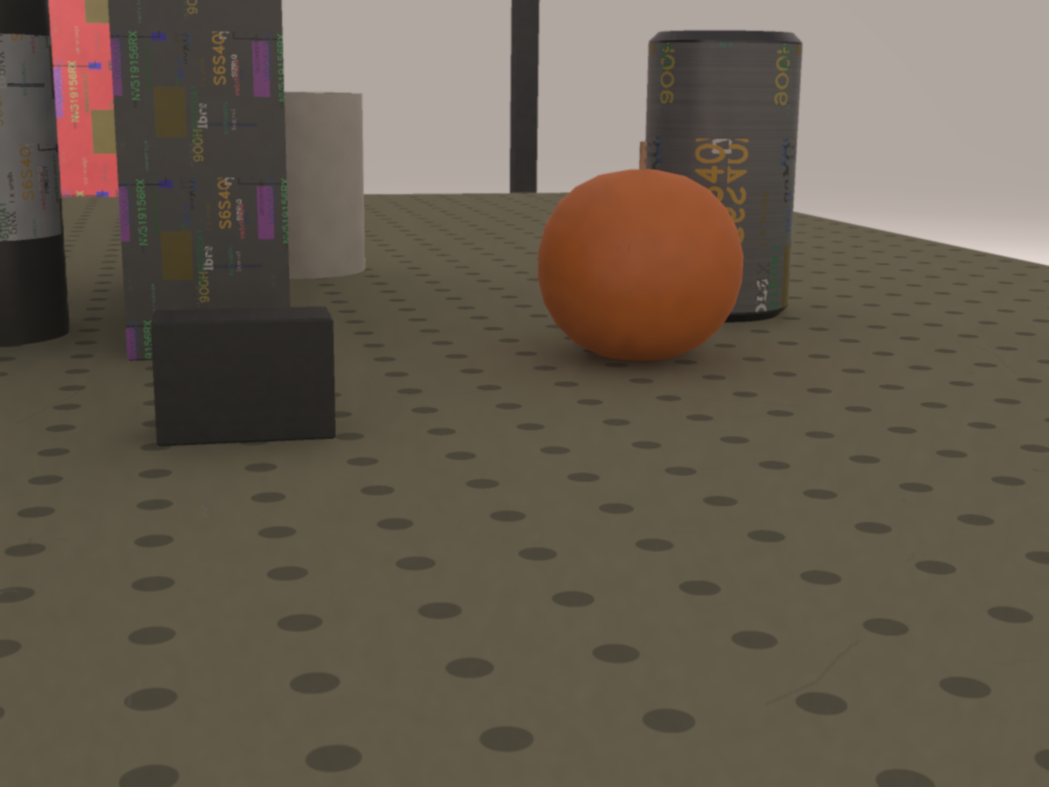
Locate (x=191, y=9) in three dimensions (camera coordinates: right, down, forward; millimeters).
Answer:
(-115, -133, 467)

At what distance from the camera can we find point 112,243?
0.834m

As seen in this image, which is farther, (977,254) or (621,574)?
(977,254)

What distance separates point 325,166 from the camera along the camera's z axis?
689 mm

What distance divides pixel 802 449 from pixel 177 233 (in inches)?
9.38

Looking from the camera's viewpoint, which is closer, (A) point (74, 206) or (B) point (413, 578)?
(B) point (413, 578)

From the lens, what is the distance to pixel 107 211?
103.5 centimetres

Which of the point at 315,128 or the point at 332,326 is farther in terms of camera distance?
the point at 315,128

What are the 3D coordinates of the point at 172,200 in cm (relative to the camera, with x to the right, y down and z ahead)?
(-12.5, -6.8, 48.0)

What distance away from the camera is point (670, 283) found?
1.519ft

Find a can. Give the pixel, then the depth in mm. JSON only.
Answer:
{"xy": [733, 141], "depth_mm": 562}

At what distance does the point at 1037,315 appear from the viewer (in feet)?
2.008

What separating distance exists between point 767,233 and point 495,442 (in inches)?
9.29

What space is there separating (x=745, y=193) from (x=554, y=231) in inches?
4.81

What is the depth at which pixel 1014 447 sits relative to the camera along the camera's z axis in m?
0.387

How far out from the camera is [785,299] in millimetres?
595

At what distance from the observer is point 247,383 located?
37.7 centimetres
